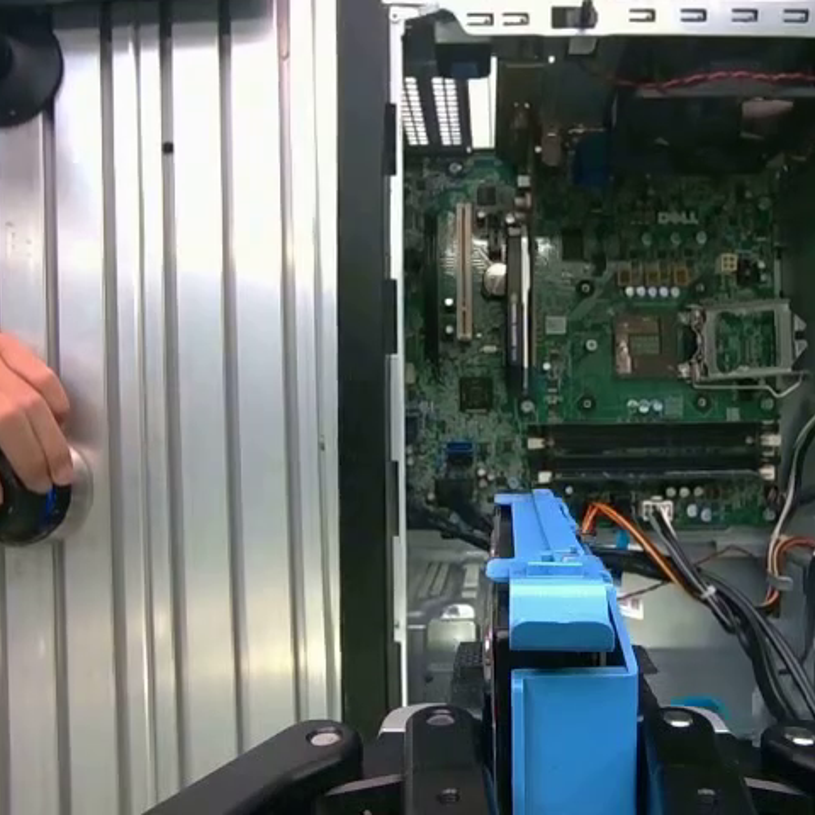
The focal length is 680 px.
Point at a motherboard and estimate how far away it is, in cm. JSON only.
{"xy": [600, 335], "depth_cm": 43.7}
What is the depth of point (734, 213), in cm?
44.0
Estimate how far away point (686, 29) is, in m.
0.282
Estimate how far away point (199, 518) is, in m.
0.449
